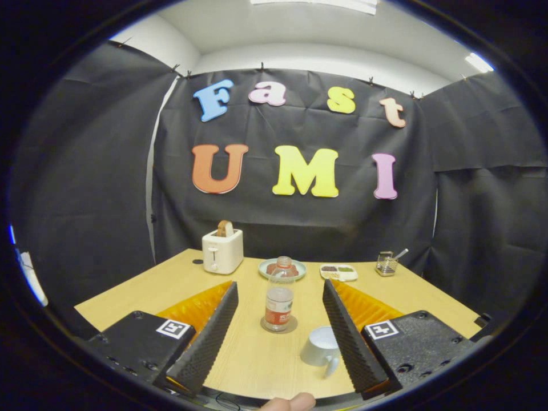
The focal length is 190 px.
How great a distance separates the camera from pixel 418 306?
1.184 feet

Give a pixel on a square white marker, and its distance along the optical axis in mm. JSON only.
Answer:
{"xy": [173, 328], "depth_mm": 59}

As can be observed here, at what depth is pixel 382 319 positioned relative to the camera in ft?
0.237

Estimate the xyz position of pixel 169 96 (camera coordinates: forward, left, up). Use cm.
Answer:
(95.1, 75.2, 89.7)

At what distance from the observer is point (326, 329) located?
0.876ft

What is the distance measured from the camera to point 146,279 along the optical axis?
0.504m

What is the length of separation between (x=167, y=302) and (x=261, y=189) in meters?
0.740

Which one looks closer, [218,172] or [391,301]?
[391,301]

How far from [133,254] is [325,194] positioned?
1.155 meters

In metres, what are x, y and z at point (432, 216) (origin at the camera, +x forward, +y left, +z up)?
(0.916, -1.062, -0.071)

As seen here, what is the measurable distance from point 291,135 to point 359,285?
916 mm

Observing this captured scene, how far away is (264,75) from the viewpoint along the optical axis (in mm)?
994

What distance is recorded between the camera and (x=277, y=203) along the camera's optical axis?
3.159 ft

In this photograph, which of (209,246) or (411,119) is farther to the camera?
(411,119)

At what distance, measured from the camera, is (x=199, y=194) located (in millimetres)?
972

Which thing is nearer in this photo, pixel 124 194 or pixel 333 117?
pixel 124 194

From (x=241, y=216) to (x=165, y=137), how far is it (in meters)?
0.749

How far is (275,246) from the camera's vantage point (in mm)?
950
